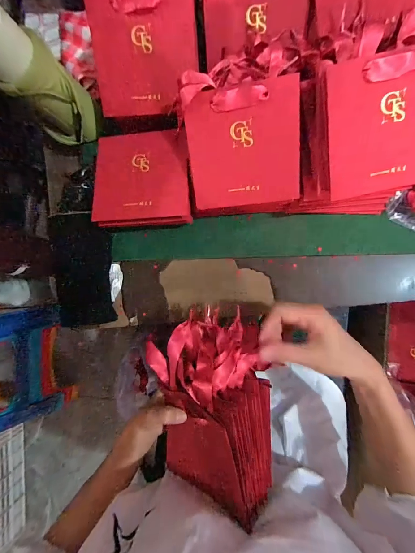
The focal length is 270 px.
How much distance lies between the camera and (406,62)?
27.6 cm

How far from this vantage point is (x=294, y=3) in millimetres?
353

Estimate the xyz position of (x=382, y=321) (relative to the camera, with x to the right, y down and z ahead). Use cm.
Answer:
(31.1, 8.0, 47.5)

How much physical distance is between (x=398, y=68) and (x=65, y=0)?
575 mm

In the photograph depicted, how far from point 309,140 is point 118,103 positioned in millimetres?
275

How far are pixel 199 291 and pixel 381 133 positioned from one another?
0.32 meters

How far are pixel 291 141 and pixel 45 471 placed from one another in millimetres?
1329

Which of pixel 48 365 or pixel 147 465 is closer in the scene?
pixel 147 465

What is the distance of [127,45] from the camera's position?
36.1 cm

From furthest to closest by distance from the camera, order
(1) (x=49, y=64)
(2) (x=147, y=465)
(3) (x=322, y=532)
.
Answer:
(2) (x=147, y=465)
(1) (x=49, y=64)
(3) (x=322, y=532)

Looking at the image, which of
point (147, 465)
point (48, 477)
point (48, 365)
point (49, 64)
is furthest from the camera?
point (48, 477)

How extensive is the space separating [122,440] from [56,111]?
50.0 centimetres

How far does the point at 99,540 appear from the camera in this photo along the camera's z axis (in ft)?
0.94

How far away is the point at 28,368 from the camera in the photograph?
0.83 metres

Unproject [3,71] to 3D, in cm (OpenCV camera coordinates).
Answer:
(-24.6, -24.7, 32.3)

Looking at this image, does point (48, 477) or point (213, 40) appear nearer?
point (213, 40)

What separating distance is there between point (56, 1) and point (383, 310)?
80.4 cm

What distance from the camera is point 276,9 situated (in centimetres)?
35.7

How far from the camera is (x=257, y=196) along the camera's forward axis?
0.37 meters

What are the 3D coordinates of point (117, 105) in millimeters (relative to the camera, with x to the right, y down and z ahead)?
(-132, -249, 390)

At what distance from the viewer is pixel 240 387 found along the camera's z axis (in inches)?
12.53

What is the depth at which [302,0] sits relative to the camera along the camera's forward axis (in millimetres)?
351

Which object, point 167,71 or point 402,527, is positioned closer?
point 402,527
